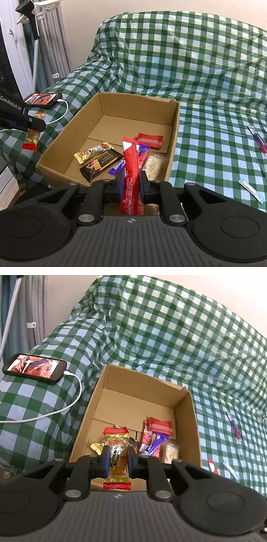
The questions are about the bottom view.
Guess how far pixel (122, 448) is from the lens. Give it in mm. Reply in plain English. The range from the camera to pixel (122, 448) is 141 mm.
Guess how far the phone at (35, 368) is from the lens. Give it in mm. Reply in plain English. The range from the camera to the phone at (35, 368) is 291 mm.
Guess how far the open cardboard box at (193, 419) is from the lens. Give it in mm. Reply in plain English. The range from the camera to the open cardboard box at (193, 419) is 411 mm.
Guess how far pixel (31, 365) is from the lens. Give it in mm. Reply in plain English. The range from the camera to pixel (31, 365) is 292 mm.
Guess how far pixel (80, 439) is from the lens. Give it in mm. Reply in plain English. The range from the camera to pixel (80, 439) is 302 mm.
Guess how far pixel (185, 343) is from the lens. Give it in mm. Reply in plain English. The range from the camera to pixel (185, 343) is 644 mm.
